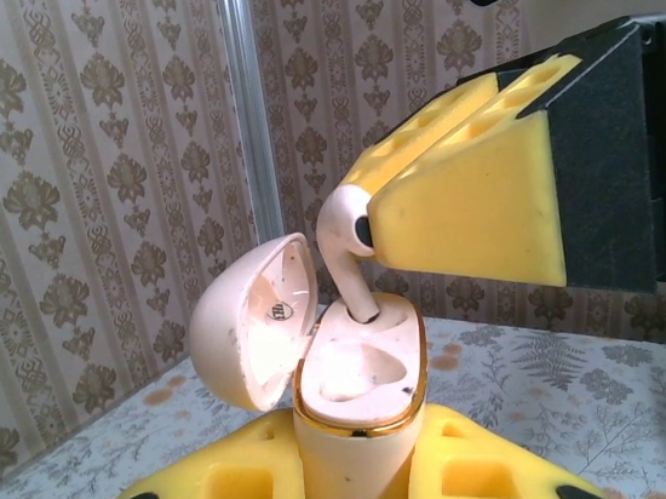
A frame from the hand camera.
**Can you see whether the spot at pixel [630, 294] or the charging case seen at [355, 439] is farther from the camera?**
spot at pixel [630, 294]

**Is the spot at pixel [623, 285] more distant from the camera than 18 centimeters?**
no

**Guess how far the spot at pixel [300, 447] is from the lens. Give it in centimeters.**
7.3

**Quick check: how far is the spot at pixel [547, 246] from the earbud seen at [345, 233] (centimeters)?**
4.0

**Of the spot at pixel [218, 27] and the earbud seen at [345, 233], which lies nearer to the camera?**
earbud seen at [345, 233]

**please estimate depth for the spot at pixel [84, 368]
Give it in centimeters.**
65.7

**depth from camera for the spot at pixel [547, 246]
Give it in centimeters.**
8.8

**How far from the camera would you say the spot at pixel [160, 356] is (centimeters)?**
77.1

